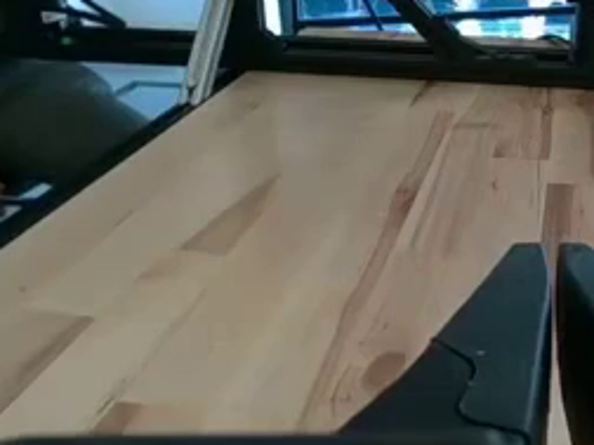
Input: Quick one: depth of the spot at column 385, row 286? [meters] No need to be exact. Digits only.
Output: 0.43
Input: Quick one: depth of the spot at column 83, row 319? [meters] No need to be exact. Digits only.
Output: 0.43
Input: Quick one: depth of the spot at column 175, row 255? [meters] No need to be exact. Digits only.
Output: 0.48
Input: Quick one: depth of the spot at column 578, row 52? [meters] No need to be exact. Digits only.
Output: 0.69
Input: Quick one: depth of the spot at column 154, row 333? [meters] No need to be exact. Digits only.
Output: 0.41
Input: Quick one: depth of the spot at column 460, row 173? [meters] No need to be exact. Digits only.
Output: 0.55
